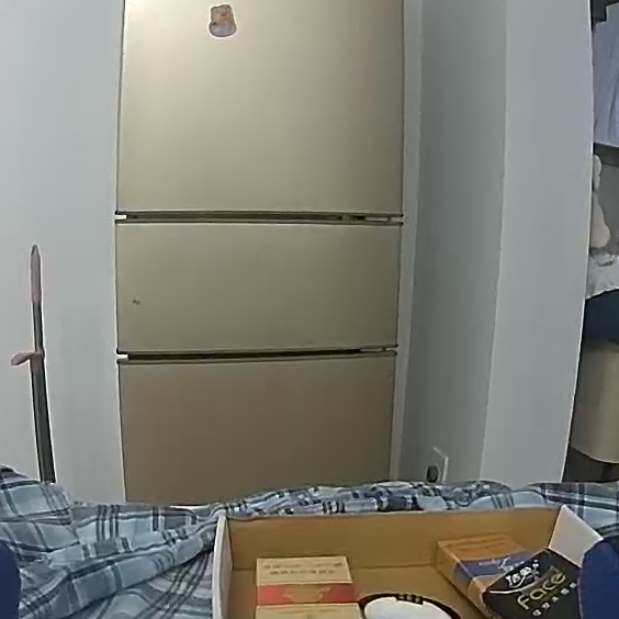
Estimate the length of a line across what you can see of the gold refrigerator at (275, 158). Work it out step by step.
Actual span ≈ 51.8 cm
Edge pixels: (117, 156), (402, 161)
Span in the image = sqrt((402 - 117)^2 + (161 - 156)^2) = 285 px
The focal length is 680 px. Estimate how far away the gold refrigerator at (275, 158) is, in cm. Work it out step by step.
Depth = focal length * actual span / span in the image = 680 * 51.8 / 285 = 123.6 cm
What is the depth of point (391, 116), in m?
1.203
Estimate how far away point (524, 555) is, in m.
0.406
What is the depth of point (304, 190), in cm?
119.3
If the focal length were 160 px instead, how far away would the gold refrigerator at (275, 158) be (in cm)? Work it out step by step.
Depth = focal length * actual span / span in the image = 160 * 51.8 / 285 = 29.1 cm
